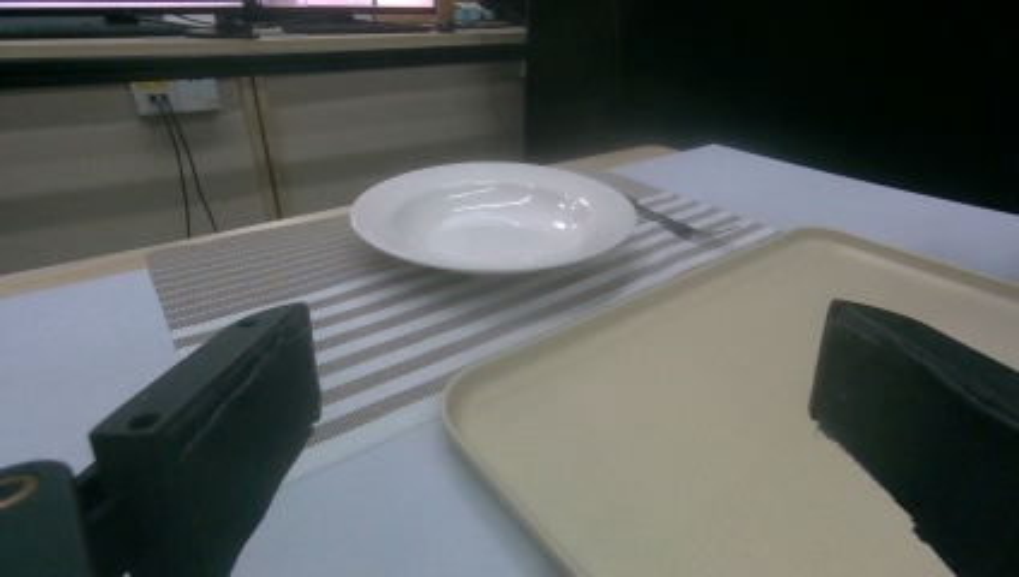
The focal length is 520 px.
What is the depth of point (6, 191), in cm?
109.4
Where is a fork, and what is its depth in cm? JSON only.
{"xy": [671, 219], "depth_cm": 47.3}
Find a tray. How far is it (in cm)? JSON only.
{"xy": [671, 397], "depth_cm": 26.2}
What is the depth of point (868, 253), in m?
0.407
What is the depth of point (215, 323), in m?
0.317
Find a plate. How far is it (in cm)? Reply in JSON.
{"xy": [493, 217], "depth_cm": 45.1}
